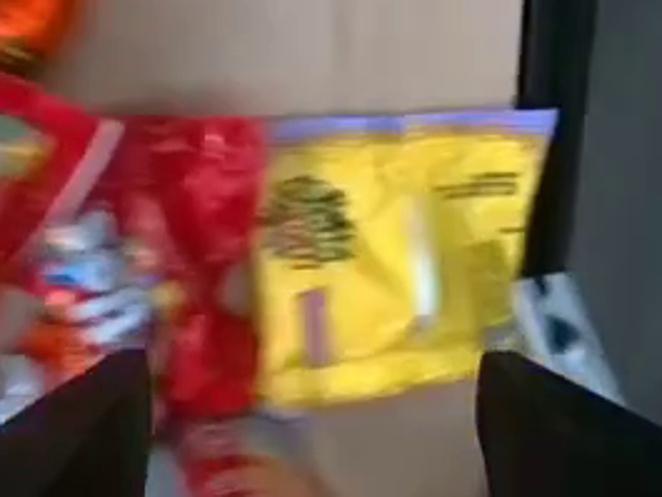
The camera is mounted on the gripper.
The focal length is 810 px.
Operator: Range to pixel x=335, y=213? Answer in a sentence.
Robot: The image puts pixel x=335, y=213 at a depth of 8.0 inches.
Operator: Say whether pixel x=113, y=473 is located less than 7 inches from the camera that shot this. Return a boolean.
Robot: True
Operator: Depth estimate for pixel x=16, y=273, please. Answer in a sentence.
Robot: The z-distance from the camera to pixel x=16, y=273 is 6.4 inches.
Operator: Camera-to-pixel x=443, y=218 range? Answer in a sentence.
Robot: In this image, the depth of pixel x=443, y=218 is roughly 8.7 inches.
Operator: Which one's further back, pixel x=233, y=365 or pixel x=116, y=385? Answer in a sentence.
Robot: Checking pixel x=233, y=365 against pixel x=116, y=385, the farther from the camera turns out to be pixel x=233, y=365.
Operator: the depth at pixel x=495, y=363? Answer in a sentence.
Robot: The scene depth at pixel x=495, y=363 is 4.1 inches.
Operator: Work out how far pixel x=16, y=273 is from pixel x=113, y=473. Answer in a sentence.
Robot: The distance of pixel x=16, y=273 from pixel x=113, y=473 is about 3.6 inches.
